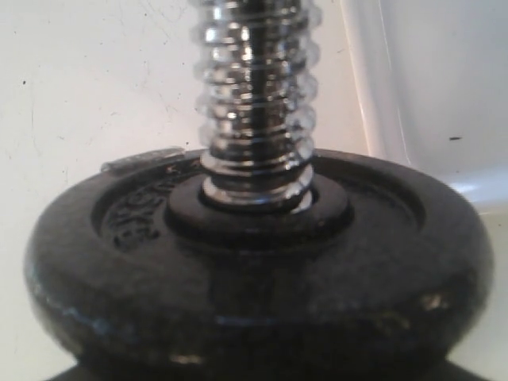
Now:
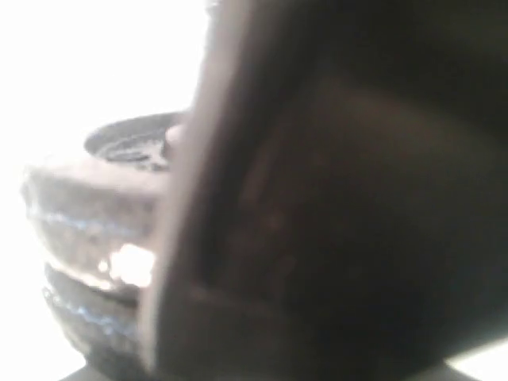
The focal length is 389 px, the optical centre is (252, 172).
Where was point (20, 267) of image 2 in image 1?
out of view
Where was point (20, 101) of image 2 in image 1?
out of view
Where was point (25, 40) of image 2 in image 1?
out of view
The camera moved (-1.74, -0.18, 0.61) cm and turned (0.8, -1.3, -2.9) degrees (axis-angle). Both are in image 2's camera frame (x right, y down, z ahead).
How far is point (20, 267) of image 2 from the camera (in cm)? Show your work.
In image 1: out of view, so can't triangulate
Depth ≈ 22.4 cm
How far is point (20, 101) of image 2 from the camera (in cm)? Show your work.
In image 1: out of view, so can't triangulate
Depth ≈ 22.6 cm
